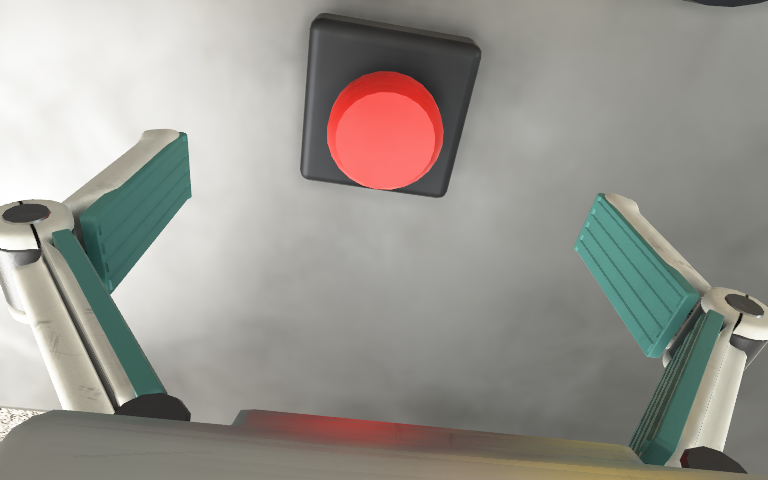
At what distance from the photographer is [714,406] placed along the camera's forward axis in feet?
0.321

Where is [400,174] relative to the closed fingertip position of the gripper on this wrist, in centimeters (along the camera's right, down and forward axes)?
(0.3, -1.0, 2.5)

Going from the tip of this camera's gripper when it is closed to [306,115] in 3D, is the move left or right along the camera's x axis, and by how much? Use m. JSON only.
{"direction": "left", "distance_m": 0.039}

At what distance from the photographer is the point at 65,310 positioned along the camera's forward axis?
91 mm

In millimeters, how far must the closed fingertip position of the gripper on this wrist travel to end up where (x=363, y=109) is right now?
37

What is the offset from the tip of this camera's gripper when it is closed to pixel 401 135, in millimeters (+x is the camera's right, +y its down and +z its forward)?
(3, -24, 16)

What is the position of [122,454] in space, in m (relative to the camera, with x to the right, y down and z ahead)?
(-0.026, 0.021, 0.047)

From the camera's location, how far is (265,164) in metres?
0.250

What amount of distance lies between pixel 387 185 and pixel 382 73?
45mm

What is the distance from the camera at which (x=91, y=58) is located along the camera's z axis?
221 millimetres

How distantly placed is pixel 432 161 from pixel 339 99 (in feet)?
0.148

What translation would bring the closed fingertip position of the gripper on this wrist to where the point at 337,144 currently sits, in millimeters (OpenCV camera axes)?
(-22, -21, 18)

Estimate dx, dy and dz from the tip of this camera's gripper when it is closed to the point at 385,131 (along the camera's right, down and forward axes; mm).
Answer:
(-3, -26, 15)

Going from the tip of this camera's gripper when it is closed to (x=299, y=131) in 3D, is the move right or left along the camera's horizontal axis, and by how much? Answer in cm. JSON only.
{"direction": "left", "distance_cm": 4.7}

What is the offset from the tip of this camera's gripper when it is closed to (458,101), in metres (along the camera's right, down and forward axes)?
(0.029, -0.044, 0.037)

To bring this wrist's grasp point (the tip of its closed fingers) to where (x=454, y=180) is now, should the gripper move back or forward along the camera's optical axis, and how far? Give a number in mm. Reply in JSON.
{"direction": "forward", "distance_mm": 84}

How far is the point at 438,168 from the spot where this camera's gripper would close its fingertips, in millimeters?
61

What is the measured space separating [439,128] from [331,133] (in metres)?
0.043

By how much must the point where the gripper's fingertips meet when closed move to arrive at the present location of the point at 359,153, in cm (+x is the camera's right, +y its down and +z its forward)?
(-1.4, -1.8, 2.0)

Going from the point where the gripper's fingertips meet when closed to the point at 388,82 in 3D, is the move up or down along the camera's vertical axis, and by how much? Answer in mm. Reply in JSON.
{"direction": "up", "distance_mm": 43}
